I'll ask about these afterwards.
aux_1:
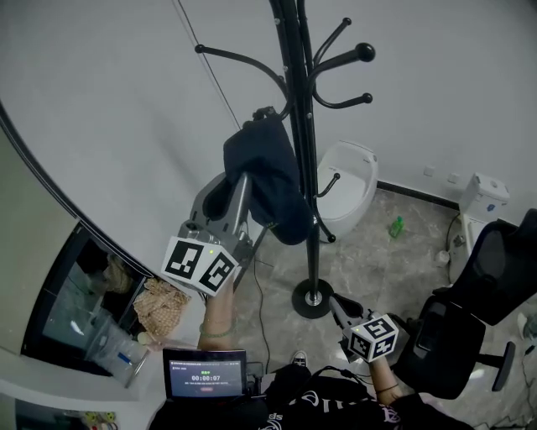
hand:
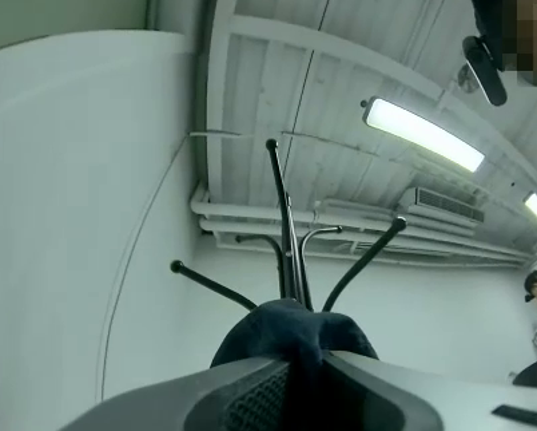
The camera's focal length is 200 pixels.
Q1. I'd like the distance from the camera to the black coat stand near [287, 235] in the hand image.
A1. roughly 0.38 m

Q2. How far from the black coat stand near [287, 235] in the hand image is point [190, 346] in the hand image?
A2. roughly 1.35 m

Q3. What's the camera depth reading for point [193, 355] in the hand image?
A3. roughly 1.18 m

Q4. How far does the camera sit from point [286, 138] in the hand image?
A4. roughly 1.58 m

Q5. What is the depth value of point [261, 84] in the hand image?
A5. roughly 1.33 m

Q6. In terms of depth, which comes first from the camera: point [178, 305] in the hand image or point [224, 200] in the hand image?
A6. point [178, 305] in the hand image

